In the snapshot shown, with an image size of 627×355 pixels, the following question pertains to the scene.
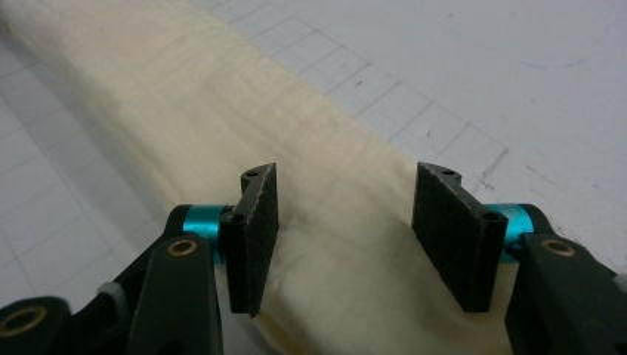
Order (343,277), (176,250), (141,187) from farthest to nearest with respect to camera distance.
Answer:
(141,187)
(343,277)
(176,250)

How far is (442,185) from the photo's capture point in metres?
0.080

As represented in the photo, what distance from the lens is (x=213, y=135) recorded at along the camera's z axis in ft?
0.454

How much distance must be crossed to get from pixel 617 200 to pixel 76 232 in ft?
0.684

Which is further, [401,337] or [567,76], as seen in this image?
[567,76]

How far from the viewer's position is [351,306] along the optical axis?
8.4 cm

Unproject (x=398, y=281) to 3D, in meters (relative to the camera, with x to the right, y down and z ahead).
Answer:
(0.023, 0.029, 0.087)

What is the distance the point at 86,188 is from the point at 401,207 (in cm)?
11.8

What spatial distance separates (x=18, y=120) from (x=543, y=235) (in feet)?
0.650

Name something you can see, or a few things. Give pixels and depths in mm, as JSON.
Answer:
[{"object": "cloth", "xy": [222, 111], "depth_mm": 145}]

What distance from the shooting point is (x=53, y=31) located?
0.163 metres

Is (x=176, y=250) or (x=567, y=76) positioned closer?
(x=176, y=250)

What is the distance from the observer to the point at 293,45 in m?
0.176

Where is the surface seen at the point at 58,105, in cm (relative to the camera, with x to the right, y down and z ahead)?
(-11.8, -3.3, 14.7)

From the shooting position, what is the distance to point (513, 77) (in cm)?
16.7

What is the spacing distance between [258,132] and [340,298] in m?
0.081

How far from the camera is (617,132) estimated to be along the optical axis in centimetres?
14.8

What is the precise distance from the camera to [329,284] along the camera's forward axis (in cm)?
8.7
